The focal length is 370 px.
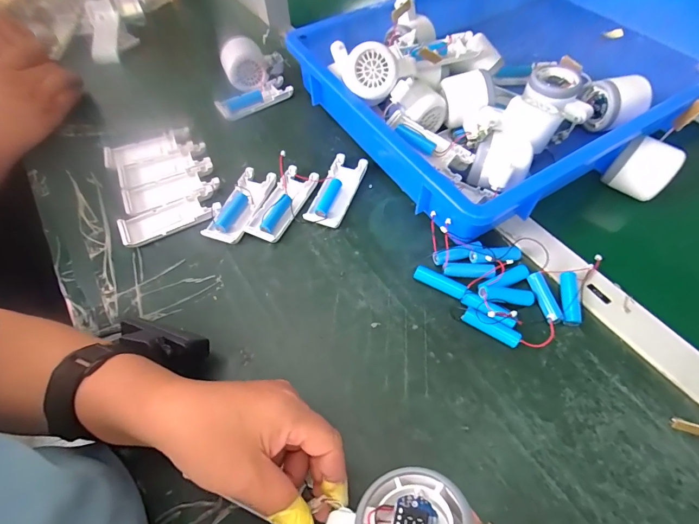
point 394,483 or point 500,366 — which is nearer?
point 394,483

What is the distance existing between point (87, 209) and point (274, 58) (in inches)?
12.05

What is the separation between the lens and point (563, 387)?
12.14 inches

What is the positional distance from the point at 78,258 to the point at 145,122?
240 mm

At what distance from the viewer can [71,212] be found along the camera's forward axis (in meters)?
0.42

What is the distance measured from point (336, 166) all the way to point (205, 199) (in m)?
0.16

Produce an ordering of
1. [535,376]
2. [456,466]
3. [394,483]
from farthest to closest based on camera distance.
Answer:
[535,376], [456,466], [394,483]

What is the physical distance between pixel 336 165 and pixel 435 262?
16.9 centimetres

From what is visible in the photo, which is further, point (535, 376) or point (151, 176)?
point (151, 176)

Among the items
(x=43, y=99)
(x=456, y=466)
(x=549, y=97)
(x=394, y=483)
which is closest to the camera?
(x=394, y=483)

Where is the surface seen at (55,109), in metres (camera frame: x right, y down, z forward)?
(-0.396, -0.206, 0.494)

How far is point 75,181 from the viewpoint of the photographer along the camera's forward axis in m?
0.44

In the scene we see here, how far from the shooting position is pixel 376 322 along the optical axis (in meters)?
0.34

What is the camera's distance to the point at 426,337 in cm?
33.7

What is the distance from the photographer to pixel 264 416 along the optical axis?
0.725ft

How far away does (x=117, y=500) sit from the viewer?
0.23m

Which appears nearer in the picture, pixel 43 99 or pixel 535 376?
pixel 535 376

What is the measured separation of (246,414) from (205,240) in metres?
0.23

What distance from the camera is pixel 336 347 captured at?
33.2 centimetres

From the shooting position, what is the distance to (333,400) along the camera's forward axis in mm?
310

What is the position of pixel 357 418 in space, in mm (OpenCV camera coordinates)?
(7, 129, 303)

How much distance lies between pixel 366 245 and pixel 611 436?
26.3 cm

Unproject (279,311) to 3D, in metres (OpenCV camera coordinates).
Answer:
(-0.067, 0.048, 0.351)
